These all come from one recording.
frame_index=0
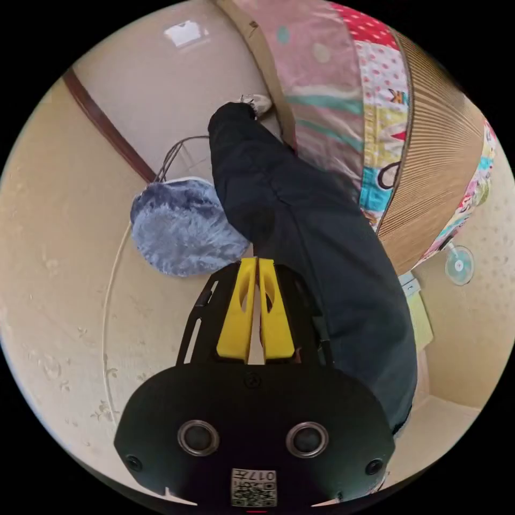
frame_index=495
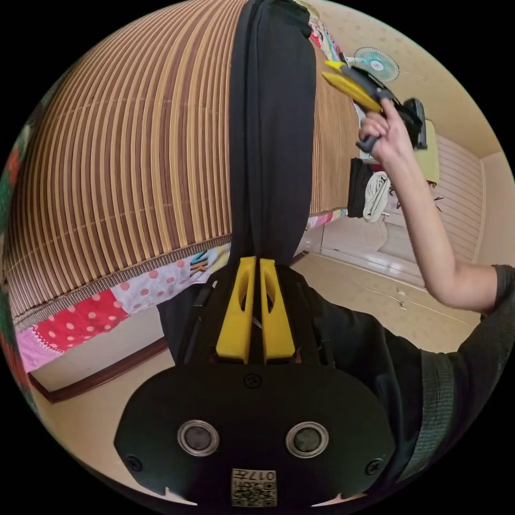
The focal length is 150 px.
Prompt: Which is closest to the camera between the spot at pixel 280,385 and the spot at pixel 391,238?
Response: the spot at pixel 280,385

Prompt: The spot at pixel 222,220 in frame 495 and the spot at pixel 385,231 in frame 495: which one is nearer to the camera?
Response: the spot at pixel 222,220 in frame 495

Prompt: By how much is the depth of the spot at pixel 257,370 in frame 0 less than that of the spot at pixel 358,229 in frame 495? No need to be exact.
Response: 79 in

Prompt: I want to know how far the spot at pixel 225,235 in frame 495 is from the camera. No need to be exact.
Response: 8 in

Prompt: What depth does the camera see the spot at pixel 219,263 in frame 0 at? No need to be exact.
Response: 23 in

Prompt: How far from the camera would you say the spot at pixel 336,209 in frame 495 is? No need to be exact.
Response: 26 in

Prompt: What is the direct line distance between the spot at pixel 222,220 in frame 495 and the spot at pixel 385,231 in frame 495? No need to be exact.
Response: 101 in

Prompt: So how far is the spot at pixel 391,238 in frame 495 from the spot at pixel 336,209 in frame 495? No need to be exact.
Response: 78 in

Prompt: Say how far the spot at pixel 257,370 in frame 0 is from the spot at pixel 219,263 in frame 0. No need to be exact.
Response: 22 in

